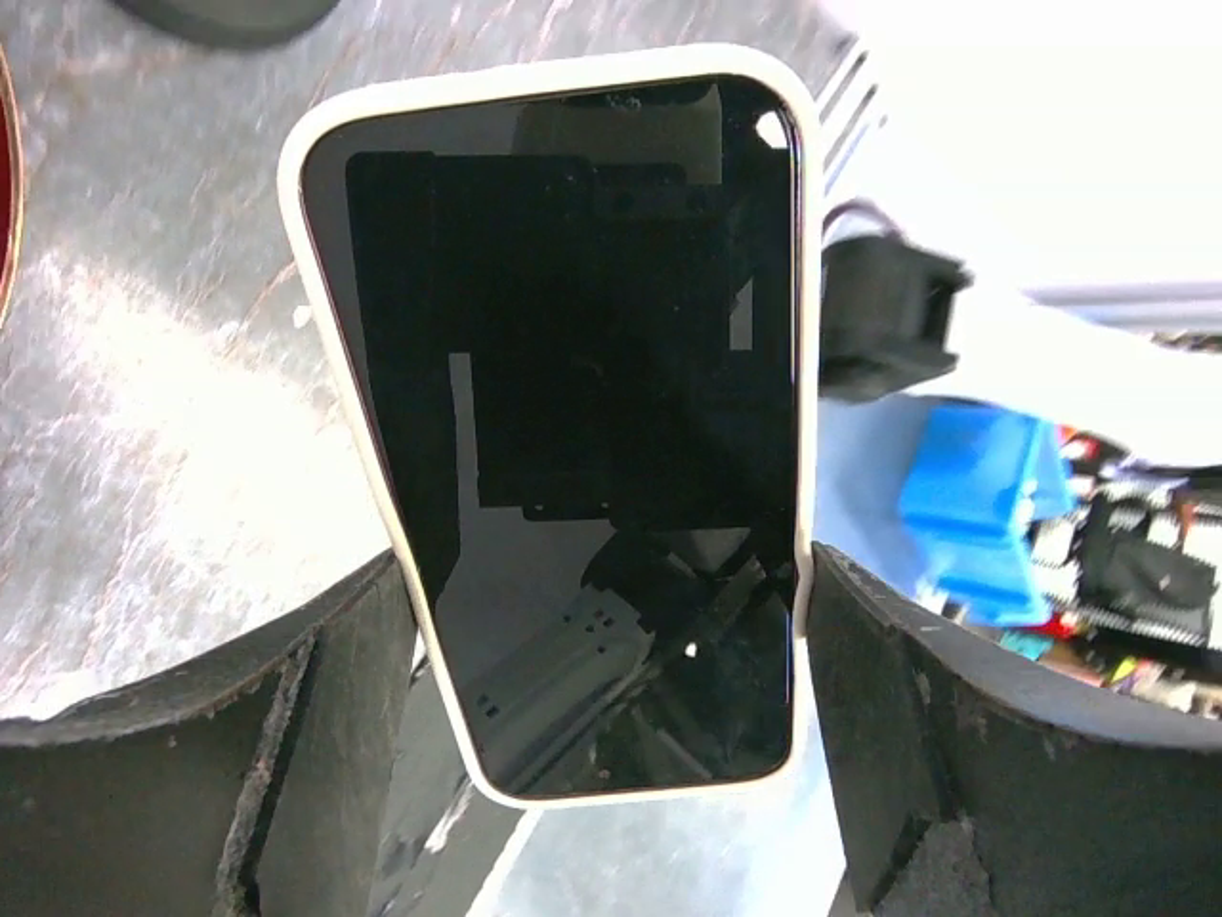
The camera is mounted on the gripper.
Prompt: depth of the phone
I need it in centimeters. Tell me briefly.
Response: The camera is 11.8 centimetres from the phone.

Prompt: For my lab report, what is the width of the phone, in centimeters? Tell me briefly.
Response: Approximately 7.3 centimetres.

